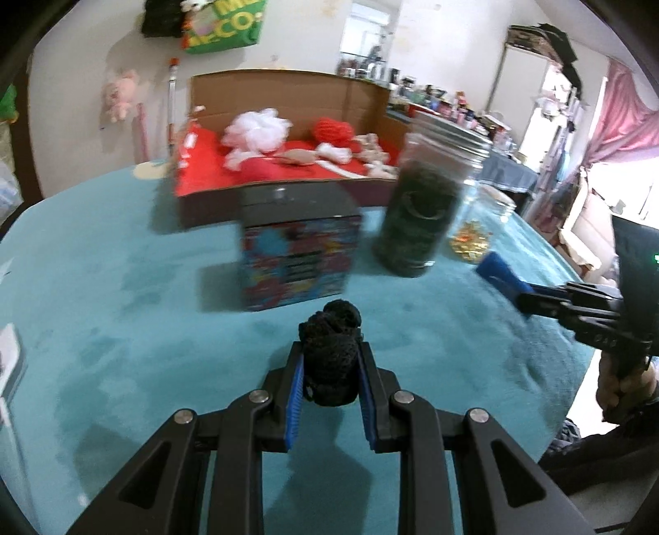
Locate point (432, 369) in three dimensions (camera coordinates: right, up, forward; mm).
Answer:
(66, -54, 147)

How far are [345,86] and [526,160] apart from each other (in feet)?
5.277

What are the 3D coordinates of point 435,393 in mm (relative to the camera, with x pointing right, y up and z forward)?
(64, -66, 135)

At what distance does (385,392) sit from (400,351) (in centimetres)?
7.6

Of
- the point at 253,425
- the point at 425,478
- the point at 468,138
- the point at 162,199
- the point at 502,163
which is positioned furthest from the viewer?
the point at 502,163

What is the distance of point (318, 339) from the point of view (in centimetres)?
10.8

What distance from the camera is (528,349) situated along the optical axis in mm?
168

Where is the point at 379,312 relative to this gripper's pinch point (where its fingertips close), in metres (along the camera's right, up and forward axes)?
(0.034, 0.017, 0.042)

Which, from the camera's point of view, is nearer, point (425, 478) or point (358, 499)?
point (425, 478)

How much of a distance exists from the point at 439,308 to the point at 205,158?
0.310m

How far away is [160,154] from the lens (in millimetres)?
918

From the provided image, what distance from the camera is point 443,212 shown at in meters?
0.159

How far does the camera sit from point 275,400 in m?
0.078

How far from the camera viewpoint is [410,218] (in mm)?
169

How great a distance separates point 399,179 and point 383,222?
0.039 m

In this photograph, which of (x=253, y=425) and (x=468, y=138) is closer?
(x=253, y=425)

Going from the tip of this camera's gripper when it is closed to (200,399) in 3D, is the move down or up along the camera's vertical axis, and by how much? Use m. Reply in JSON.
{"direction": "down", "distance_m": 0.025}

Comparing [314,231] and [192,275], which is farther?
[192,275]

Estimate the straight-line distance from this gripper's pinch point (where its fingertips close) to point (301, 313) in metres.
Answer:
0.039

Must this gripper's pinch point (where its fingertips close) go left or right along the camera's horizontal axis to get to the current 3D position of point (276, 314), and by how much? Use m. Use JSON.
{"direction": "left", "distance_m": 0.033}

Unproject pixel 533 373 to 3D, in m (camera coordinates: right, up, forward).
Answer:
(0.170, -0.073, 0.151)

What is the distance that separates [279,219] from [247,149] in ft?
0.864

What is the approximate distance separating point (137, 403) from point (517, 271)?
0.378 metres

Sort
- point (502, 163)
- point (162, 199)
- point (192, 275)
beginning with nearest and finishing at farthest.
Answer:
point (192, 275), point (162, 199), point (502, 163)

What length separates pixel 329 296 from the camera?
0.176 meters

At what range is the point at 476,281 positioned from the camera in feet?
0.716

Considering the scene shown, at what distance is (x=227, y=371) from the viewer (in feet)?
0.408
